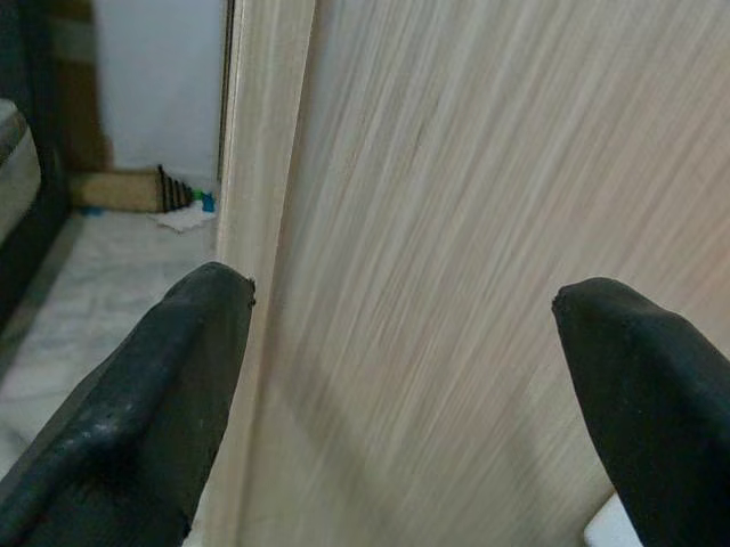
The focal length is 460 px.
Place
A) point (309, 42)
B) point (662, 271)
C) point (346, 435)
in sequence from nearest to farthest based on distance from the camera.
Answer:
point (309, 42), point (662, 271), point (346, 435)

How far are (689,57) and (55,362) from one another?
3.768 ft

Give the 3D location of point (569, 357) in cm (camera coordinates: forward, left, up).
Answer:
(9.8, -4.3, -1.8)

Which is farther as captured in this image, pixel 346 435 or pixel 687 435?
pixel 346 435

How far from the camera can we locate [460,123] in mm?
124

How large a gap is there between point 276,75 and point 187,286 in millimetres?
54

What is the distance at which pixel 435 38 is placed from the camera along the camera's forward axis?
11.1cm

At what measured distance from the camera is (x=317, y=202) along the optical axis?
0.128 metres

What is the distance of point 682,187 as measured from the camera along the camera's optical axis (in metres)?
0.147

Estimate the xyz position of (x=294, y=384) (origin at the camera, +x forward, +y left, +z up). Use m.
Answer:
(0.172, 0.026, -0.042)

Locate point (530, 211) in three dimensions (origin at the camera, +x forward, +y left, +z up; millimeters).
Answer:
(143, -51, 18)

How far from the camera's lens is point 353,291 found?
150 millimetres

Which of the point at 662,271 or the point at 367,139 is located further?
the point at 662,271

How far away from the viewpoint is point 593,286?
0.092 m

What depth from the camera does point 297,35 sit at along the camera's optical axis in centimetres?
10.2

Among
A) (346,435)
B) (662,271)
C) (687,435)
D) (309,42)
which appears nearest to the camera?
(687,435)

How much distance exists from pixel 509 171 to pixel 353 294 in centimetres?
6.0

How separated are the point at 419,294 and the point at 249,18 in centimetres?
9.4

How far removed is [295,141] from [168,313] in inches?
2.41

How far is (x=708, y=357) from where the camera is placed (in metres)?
0.066

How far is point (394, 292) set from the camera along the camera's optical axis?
153mm

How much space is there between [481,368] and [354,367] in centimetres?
5.1

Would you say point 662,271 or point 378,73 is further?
point 662,271
